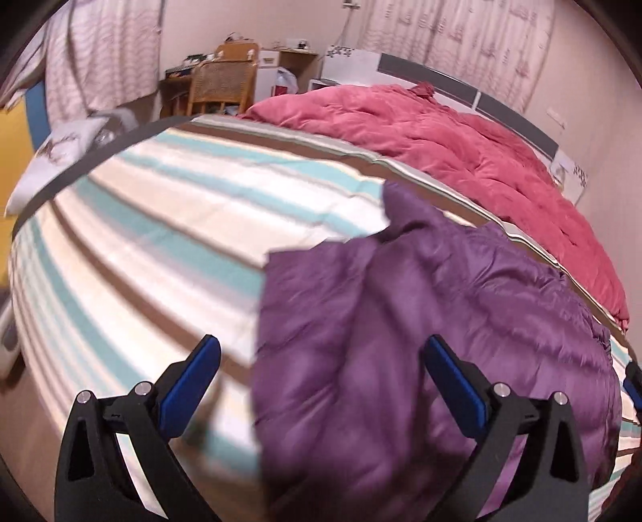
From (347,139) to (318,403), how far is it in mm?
558

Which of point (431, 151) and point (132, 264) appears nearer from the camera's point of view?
point (132, 264)

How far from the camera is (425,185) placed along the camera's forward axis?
346 mm

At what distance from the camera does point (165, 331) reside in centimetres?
14.7

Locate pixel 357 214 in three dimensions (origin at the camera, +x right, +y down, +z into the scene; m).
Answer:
(0.039, -0.060, 0.260)

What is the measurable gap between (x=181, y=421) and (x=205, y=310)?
108 mm

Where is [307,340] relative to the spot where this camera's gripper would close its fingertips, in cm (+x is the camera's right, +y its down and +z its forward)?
(-0.7, 0.6, 0.9)

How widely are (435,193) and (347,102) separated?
0.576m

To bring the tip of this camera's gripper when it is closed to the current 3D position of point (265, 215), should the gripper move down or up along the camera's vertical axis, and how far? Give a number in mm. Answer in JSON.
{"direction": "up", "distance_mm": 89}

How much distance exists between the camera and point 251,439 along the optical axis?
11.2cm

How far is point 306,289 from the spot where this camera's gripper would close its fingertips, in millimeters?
47

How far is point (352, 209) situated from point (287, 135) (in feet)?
0.789

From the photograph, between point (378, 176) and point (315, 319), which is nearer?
point (315, 319)

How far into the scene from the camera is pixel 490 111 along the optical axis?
4.694 feet

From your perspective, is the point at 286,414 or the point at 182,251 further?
the point at 182,251

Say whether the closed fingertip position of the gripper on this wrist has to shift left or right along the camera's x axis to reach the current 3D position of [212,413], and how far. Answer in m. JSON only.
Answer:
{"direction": "left", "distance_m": 0.064}

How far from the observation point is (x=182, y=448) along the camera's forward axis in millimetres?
97

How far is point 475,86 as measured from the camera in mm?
1367

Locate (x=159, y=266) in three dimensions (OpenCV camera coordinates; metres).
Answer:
(-0.139, -0.002, 0.181)

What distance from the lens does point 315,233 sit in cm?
23.2

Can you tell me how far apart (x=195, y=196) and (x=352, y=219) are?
0.591 ft

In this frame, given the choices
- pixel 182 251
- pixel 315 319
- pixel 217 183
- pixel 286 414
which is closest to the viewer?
pixel 286 414

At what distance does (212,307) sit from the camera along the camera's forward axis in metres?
0.168

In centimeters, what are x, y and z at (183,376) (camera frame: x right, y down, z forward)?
(-5.1, 4.0, 7.5)

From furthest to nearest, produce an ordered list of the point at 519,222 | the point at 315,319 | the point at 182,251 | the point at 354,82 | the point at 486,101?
the point at 354,82 → the point at 486,101 → the point at 519,222 → the point at 182,251 → the point at 315,319

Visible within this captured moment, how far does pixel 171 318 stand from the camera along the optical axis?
15.4 cm

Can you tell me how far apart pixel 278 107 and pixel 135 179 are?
46.2 centimetres
